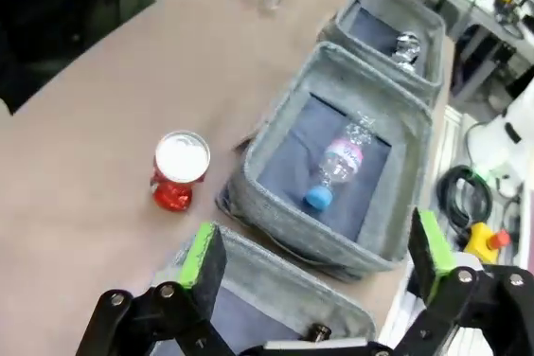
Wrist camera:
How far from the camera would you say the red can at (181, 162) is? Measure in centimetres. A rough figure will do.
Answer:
Maybe 32 centimetres.
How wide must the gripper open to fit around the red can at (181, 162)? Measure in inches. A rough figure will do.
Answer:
About 2 inches across.
